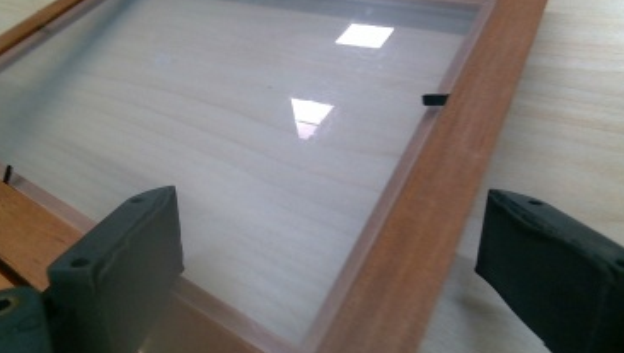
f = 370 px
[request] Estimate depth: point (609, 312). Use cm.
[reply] 6.2 centimetres.
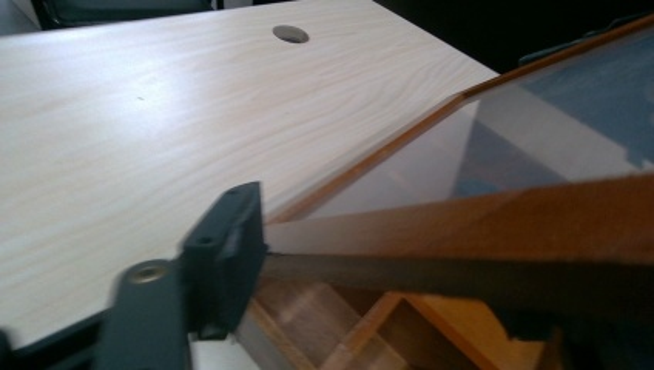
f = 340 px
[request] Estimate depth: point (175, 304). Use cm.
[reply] 6.4 centimetres.
